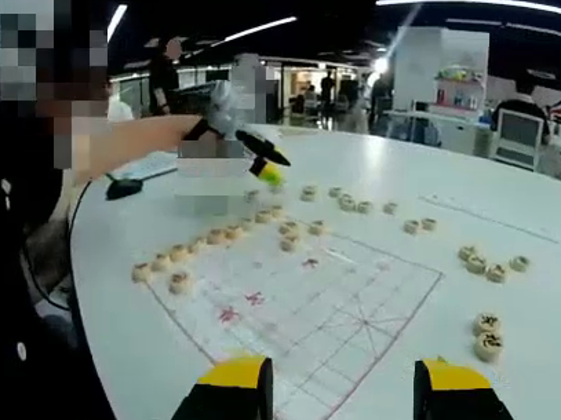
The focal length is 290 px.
<question>Determine whether the spot at pixel (x=501, y=320) is positioned at a distance of less than 42 centimeters from the camera. Yes or no?</question>
<answer>Yes.</answer>
<question>The spot at pixel (x=423, y=105) is how far from the spot at pixel (x=501, y=320) (centimeters)? Leave out the unit.</question>
<answer>487.5</answer>
<question>depth check: the spot at pixel (x=448, y=138) vs the spot at pixel (x=386, y=141), which is farther</question>
<answer>spot at pixel (x=448, y=138)</answer>
<question>Give the depth of the spot at pixel (x=470, y=189) relative to the camera. In centimeters, please. Leave out the unit.</question>
<answer>55.3</answer>
<question>What's the depth to the spot at pixel (x=328, y=400) (centimeters)? Leave out the unit.</question>
<answer>17.3</answer>
<question>is the camera less than 100 centimeters away from the spot at pixel (x=541, y=33)
Yes or no?</question>
<answer>No.</answer>
<question>depth from camera for the spot at pixel (x=423, y=105)
In centimeters, please. Leave out the unit.</question>
<answer>418.3</answer>
<question>Taking depth into account, what's the distance between the spot at pixel (x=448, y=138) and the spot at pixel (x=541, y=33) (centimeters)? Leave out the unit.</question>
<answer>322.9</answer>
